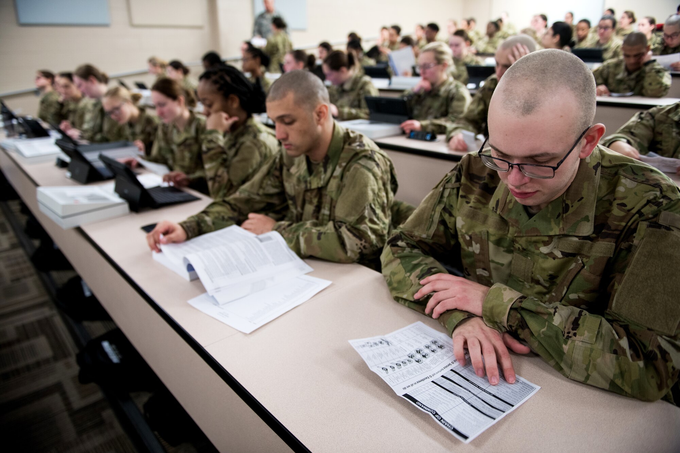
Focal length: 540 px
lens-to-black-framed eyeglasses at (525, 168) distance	83.0cm
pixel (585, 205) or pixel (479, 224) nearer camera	Pixel (585, 205)
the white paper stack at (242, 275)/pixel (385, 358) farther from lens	The white paper stack at (242, 275)
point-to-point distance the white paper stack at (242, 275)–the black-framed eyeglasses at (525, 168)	60.2cm
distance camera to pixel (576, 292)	91.0cm
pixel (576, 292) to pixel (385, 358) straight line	34.4cm
